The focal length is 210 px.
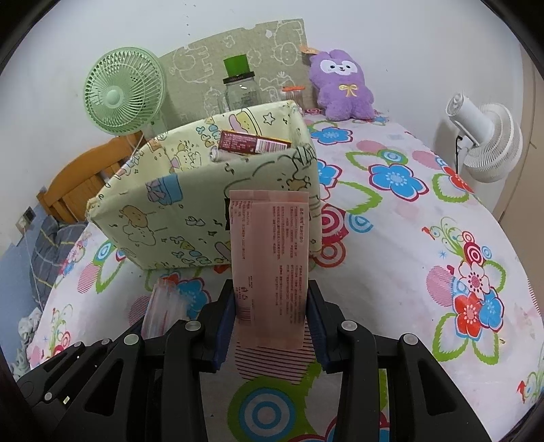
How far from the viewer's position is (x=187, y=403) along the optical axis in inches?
1.60

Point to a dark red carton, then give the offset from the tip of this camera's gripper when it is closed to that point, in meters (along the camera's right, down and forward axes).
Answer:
(253, 143), offset (-0.018, -0.126, 0.066)

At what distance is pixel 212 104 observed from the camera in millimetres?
512

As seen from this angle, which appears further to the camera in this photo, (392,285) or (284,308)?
(392,285)

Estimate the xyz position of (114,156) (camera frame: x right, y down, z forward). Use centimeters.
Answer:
(-55.8, -27.5, 56.0)

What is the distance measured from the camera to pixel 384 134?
12.82 inches

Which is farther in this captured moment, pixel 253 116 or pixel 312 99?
pixel 312 99

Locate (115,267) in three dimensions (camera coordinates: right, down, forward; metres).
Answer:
(-0.208, 0.046, 0.223)

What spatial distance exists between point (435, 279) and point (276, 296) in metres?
0.137

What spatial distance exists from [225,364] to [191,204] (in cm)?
11.5

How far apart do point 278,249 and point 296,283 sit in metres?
0.019

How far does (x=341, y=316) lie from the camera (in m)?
0.086

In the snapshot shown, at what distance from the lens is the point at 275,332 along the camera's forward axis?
0.357 ft

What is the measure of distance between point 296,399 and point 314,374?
2.1 cm

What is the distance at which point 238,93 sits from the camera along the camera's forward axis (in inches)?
14.83

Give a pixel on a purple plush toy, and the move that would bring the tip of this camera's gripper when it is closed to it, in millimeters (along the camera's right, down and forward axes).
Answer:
(343, 85), offset (160, -364, 230)

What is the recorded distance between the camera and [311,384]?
0.106m

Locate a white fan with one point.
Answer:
[486, 139]

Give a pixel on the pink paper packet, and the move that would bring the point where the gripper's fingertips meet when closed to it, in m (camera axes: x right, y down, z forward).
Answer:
(272, 258), offset (0.000, -0.024, -0.029)

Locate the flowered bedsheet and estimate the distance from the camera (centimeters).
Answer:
(424,238), 16.0 centimeters

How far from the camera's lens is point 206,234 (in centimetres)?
15.1

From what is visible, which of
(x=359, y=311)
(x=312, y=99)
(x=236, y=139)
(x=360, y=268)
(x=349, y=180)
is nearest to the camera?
(x=359, y=311)
